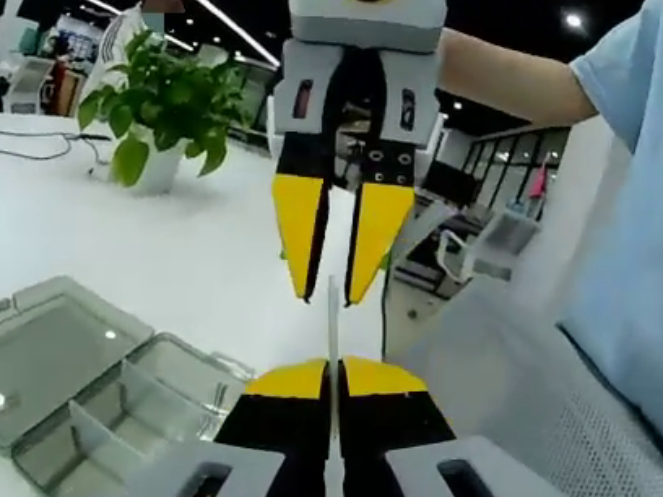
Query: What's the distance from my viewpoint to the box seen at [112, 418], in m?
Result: I'd say 0.177 m.
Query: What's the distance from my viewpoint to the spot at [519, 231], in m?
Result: I'd say 2.134 m.
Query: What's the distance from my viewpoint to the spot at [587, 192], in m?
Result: I'd say 1.841 m.
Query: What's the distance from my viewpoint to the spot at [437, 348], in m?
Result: I'd say 0.351 m.
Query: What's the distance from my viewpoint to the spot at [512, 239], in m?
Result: I'd say 2.161 m.
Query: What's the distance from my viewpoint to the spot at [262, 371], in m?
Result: I'd say 0.308 m.
